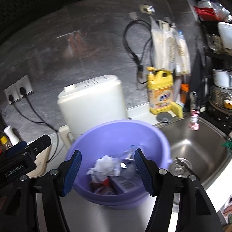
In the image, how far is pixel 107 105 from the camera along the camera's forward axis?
0.946ft

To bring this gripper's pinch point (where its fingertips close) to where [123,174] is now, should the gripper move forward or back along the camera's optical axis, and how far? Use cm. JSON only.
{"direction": "forward", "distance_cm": 8.6}

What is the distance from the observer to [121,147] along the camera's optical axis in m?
0.295

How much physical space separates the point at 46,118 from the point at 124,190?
0.491m

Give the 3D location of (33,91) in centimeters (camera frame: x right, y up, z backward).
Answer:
(-38.3, 12.4, -39.5)

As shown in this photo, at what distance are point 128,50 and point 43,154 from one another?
25.11 inches

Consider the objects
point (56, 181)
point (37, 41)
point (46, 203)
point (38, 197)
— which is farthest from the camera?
point (37, 41)

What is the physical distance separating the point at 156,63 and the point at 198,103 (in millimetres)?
294

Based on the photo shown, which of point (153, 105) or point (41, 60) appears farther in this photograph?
point (153, 105)

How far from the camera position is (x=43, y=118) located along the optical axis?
1.538 feet

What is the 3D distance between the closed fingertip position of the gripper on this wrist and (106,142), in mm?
159

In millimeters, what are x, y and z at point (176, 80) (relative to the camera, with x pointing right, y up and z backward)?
(344, 205, -534)

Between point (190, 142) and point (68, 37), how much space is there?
79.5 centimetres

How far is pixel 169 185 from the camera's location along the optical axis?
0.189 ft

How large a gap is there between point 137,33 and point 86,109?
0.455 metres

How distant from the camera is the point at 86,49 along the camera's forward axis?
0.401 m

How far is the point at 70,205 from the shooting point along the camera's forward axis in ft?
0.729

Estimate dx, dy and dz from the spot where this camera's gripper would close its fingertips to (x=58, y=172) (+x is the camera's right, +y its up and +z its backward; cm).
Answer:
(-3.5, 0.0, 5.8)

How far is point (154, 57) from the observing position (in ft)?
1.480

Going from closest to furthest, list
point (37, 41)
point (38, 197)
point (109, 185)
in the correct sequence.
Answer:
1. point (109, 185)
2. point (38, 197)
3. point (37, 41)

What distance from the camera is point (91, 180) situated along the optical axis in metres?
0.220

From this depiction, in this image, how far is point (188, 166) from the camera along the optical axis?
0.409 metres

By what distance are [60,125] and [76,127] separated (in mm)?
275

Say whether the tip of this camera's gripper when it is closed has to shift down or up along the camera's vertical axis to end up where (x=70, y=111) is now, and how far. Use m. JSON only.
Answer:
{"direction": "up", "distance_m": 0.056}

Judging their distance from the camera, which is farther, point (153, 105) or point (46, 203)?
point (153, 105)

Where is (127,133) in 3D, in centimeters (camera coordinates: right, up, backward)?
(2.9, -4.3, -27.3)

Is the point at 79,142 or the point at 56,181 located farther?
the point at 79,142
